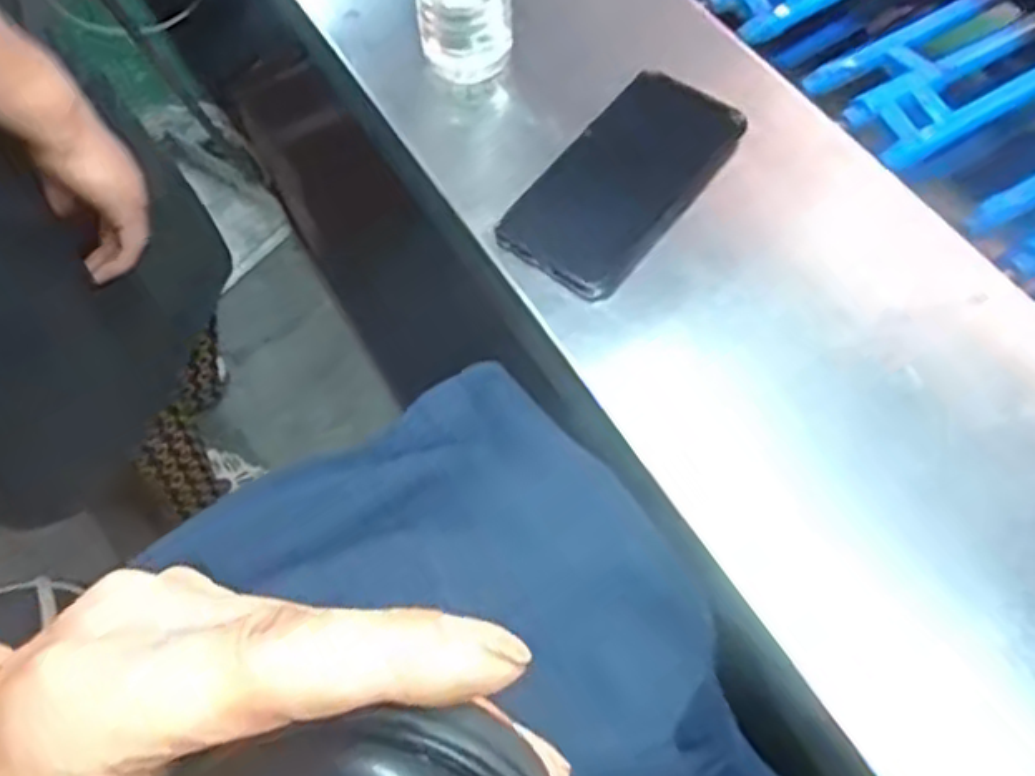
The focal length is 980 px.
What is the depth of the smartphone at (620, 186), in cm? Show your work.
Edges: (701, 90), (542, 273)
Real span parallel to the image plane ≈ 14.6 cm
Apparent span = √((701 − 542)² + (273 − 90)²) = 242 px
Depth = focal length × real span / apparent span = 980 × 14.6 / 242 = 59.1 cm
